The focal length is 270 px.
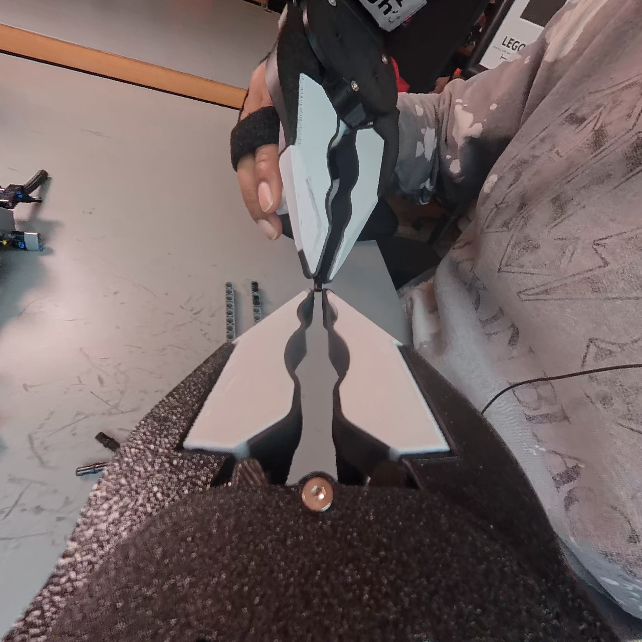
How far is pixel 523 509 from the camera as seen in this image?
53mm

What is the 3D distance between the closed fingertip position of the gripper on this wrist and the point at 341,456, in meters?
0.117

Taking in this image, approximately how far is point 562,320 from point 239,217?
0.317 metres

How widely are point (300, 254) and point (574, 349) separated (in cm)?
17.7

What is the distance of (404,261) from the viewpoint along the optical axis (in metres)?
0.466

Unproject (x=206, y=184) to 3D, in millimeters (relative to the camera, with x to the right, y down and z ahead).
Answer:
(-146, -173, 343)

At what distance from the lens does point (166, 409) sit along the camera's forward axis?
0.237ft

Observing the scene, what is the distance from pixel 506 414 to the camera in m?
0.188

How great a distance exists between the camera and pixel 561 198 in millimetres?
188

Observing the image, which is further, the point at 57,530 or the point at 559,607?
the point at 57,530

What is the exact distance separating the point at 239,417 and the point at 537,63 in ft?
1.253

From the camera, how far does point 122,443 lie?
6.44 inches

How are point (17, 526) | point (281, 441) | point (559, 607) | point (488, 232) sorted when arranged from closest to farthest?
point (559, 607) → point (281, 441) → point (17, 526) → point (488, 232)

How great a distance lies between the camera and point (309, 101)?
139 millimetres

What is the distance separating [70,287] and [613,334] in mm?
372

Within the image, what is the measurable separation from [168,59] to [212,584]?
722 millimetres

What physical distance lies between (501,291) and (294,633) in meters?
0.240

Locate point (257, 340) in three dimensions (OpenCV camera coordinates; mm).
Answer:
(-23, 7, 98)

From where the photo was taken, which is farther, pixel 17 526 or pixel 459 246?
pixel 459 246

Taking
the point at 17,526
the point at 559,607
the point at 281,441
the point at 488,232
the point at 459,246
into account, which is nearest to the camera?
the point at 559,607

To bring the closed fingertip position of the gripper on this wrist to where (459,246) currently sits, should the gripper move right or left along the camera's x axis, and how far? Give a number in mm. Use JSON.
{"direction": "right", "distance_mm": 146}

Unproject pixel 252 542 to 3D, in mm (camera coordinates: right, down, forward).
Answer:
(-12, 37, 45)

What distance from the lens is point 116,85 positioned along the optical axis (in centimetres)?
44.4

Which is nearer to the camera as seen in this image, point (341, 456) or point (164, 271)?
point (341, 456)

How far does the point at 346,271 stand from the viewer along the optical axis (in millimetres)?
311

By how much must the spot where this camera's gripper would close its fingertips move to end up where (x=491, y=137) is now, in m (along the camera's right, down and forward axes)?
(0.181, -0.180, 0.133)

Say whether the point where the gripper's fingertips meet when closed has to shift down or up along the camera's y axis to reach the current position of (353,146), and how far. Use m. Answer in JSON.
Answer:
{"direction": "up", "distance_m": 0.087}
